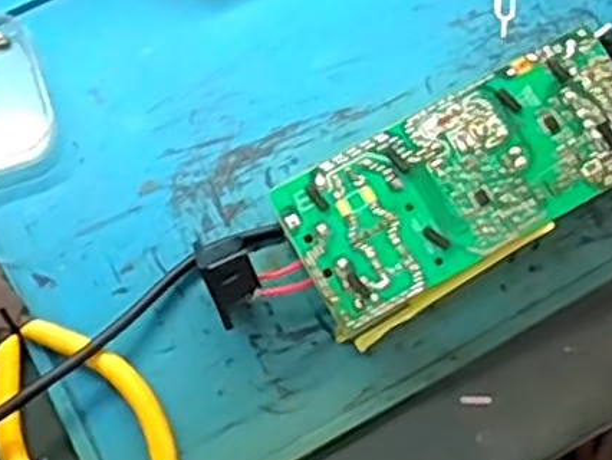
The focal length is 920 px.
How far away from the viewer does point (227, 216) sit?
34.5 centimetres

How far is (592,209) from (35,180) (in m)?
0.211

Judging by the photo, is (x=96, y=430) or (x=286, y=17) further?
(x=286, y=17)

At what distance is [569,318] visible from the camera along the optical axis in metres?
0.334

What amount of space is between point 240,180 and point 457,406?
115 mm

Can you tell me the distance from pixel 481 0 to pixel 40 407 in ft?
0.764

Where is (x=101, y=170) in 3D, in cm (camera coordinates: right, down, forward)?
(-7.8, -2.3, 35.1)

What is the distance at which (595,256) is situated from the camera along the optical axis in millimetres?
341

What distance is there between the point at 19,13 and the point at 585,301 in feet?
0.805

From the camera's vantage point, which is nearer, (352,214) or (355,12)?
(352,214)

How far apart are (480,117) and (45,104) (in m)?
0.167

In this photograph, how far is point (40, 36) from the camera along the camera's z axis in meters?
0.366

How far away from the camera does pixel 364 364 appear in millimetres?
327

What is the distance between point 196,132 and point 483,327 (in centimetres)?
13.1

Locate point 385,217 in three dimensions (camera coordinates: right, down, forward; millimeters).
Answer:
(28, -4, 318)

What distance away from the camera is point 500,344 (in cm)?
33.1

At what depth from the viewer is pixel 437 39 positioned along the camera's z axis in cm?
37.2

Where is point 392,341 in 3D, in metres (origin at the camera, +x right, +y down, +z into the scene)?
(0.031, 0.040, 0.331)

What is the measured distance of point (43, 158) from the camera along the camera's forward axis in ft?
1.155

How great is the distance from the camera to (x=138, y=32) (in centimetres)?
36.9

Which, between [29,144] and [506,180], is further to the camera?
[29,144]
